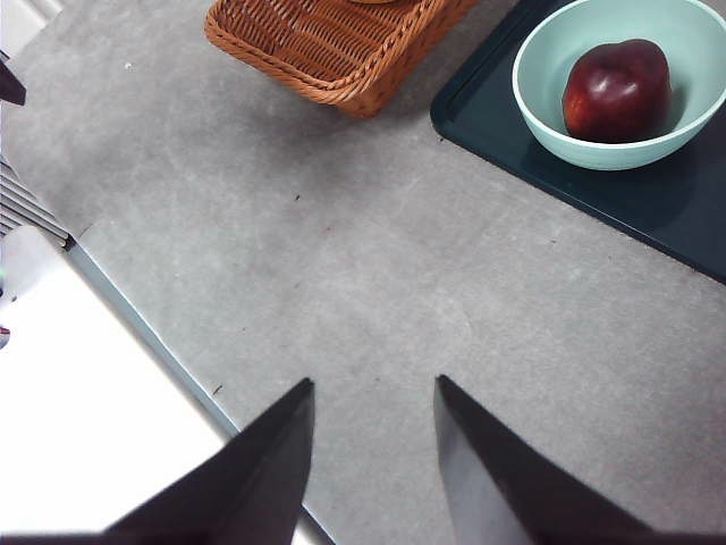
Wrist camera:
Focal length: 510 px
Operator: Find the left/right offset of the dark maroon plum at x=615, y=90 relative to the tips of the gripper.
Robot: Right by 139 millimeters.
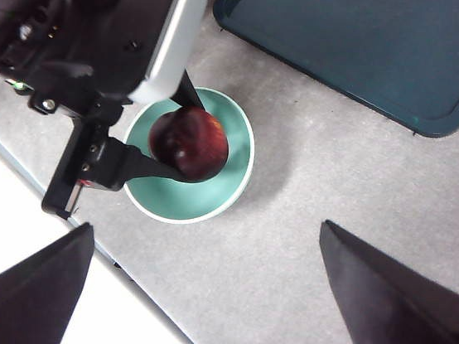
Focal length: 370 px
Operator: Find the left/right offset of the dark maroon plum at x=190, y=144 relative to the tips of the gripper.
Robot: Left by 12 millimeters.
